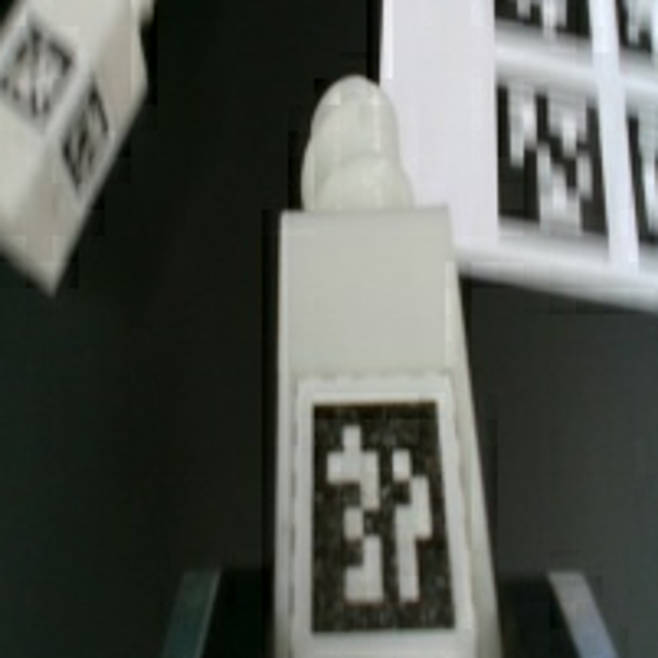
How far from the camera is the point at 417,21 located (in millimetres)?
233

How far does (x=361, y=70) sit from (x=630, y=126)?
122mm

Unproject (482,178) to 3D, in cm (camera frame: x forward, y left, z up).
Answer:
(21.7, -6.5, 3.6)

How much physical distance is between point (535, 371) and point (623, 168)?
0.073m

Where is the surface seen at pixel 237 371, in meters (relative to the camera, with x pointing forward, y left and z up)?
(0.191, 0.034, -0.009)

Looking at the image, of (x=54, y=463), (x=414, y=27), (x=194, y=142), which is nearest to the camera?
(x=54, y=463)

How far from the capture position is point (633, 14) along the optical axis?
0.244m

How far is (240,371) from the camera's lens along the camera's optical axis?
19.1 centimetres

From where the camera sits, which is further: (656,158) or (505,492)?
(656,158)

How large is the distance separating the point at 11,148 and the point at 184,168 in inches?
2.29

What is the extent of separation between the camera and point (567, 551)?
18.5 cm

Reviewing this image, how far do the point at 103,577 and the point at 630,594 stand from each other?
7.21 inches

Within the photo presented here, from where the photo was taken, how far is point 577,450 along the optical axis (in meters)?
0.194

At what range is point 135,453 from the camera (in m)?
0.182

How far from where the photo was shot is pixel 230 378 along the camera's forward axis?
0.190 meters

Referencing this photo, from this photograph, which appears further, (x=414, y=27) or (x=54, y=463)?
(x=414, y=27)

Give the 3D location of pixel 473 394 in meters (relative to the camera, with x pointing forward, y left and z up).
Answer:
(0.196, -0.055, -0.014)

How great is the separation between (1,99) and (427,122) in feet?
0.516

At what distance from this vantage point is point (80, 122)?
0.183 meters

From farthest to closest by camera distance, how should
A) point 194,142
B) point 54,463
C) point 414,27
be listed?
point 414,27 → point 194,142 → point 54,463

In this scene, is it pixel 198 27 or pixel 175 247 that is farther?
pixel 198 27

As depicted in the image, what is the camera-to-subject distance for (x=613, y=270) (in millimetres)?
212

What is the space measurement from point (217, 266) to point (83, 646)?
0.085m
